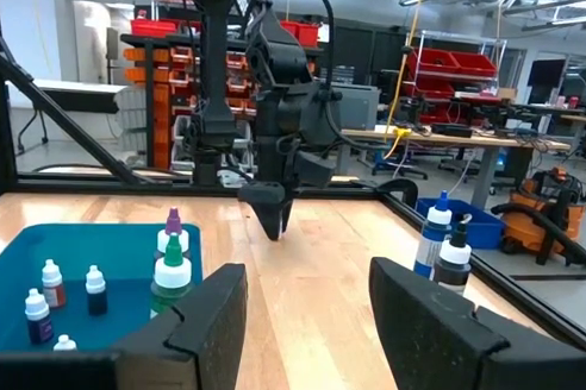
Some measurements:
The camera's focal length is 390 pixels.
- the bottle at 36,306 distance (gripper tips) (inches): 12
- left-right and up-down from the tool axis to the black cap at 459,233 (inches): right by 7, then down by 4
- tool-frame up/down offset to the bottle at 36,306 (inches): down by 5
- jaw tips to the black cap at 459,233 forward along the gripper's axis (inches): 10
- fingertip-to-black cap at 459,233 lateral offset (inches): right by 7
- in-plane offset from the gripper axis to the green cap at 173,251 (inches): left by 3, then down by 3
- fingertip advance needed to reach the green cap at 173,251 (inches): 7
